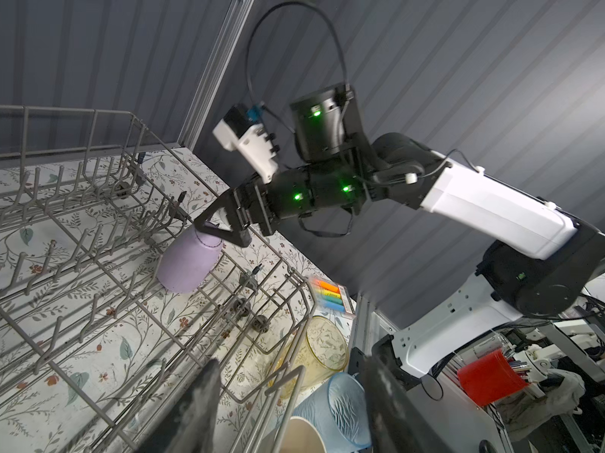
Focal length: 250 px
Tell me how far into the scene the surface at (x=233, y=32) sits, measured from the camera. 67.4 centimeters
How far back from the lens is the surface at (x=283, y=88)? 69.3 centimeters
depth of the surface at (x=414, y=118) 62.2 centimeters
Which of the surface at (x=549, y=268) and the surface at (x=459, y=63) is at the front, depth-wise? The surface at (x=549, y=268)
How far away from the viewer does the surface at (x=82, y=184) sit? 48.1 centimeters
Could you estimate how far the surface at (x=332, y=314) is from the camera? 67.4 centimeters
